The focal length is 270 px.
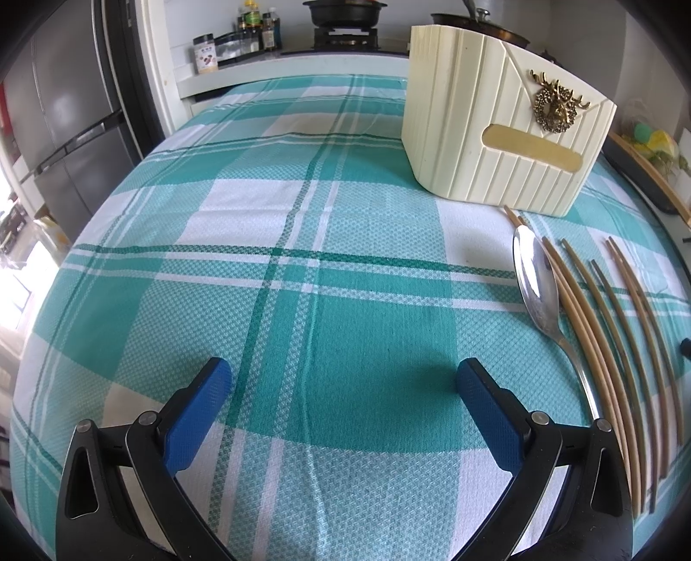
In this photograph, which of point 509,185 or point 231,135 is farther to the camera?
point 231,135

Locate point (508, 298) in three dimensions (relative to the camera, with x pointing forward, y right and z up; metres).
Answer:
(0.130, 0.094, -0.007)

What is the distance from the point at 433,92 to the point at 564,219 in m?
0.165

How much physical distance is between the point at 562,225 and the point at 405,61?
47.3cm

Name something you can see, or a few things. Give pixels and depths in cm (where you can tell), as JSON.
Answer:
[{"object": "fridge", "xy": [64, 129]}, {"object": "metal spoon", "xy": [538, 289], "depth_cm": 11.9}, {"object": "teal plaid tablecloth", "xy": [302, 258], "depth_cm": 14.6}, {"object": "cream ribbed utensil holder", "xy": [496, 129], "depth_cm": 12.7}]

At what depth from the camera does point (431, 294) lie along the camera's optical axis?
0.133 metres

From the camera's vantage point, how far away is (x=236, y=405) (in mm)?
99

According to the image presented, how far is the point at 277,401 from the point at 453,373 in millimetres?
78

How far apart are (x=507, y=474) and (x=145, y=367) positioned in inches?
7.11

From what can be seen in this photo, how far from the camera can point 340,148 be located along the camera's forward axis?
0.738 feet

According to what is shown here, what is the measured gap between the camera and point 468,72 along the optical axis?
0.102 m

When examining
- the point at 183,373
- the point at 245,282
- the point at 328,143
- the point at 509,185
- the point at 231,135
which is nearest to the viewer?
the point at 183,373

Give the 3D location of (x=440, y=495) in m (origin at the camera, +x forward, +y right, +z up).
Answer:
(0.077, 0.039, -0.084)

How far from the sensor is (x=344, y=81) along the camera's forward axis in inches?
16.05

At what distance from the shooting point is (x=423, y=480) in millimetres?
81

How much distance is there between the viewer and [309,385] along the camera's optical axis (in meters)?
0.106

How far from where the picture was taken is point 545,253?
125 mm

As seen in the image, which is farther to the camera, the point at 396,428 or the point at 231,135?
the point at 231,135
